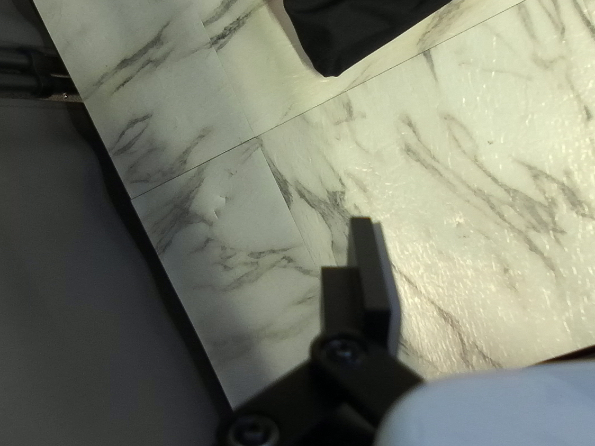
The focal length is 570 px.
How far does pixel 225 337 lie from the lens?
2.013 ft

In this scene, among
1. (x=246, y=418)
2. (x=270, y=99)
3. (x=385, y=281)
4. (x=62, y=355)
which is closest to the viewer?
(x=246, y=418)

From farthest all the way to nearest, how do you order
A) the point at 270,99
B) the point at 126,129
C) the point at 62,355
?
1. the point at 126,129
2. the point at 270,99
3. the point at 62,355

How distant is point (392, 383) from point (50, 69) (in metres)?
0.605

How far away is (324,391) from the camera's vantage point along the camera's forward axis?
0.104m

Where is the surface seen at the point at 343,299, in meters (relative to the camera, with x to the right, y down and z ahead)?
(0.010, 0.017, 0.127)

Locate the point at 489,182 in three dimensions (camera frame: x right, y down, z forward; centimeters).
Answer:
(17.3, -3.6, 52.4)

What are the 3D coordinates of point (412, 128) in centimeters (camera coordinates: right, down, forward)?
(10.4, -8.5, 53.3)

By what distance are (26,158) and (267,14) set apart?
0.856 ft

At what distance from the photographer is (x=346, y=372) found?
0.330ft

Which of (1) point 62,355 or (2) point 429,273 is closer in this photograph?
(1) point 62,355

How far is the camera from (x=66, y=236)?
1.781 feet

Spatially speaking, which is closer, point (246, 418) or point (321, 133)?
point (246, 418)

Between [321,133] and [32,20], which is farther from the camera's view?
[32,20]

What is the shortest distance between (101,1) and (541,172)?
45.1cm

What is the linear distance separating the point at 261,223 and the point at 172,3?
0.749ft

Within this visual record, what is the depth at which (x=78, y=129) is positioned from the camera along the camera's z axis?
2.046 ft

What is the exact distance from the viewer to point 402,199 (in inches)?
21.48

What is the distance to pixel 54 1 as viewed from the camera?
60.0 centimetres

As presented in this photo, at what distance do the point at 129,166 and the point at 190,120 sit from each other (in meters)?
0.084

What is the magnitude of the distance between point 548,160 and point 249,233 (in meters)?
0.287

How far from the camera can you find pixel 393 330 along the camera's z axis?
0.116m

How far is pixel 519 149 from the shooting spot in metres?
0.513
